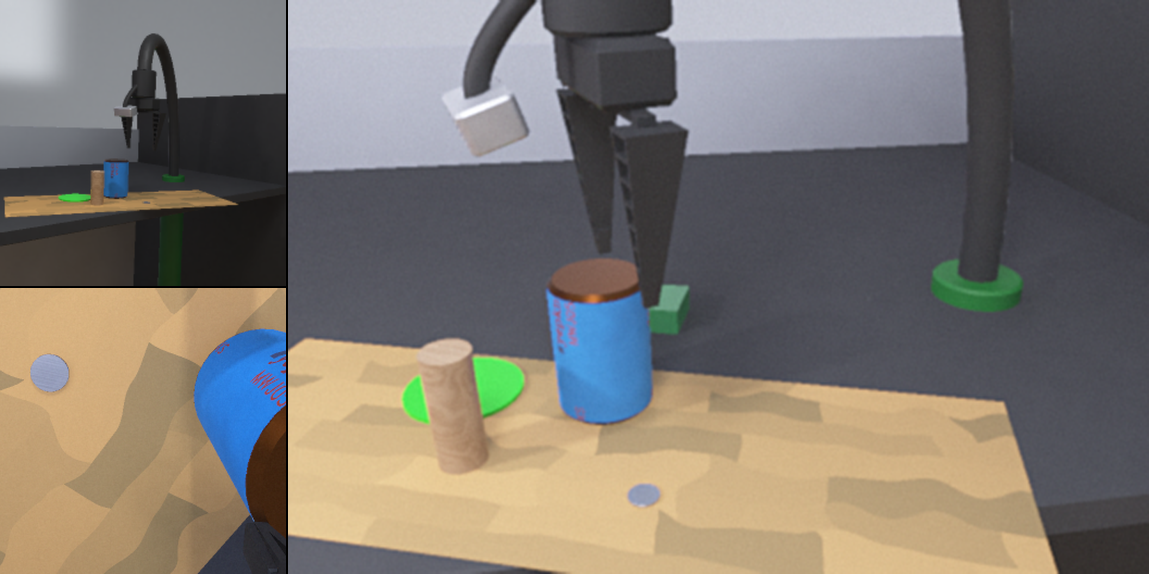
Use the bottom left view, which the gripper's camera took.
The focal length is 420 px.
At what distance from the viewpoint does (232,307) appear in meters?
0.232

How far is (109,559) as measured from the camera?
28.9 cm

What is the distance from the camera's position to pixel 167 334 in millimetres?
235

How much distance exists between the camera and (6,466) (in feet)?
0.851

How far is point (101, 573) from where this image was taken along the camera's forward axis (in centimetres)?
29.3
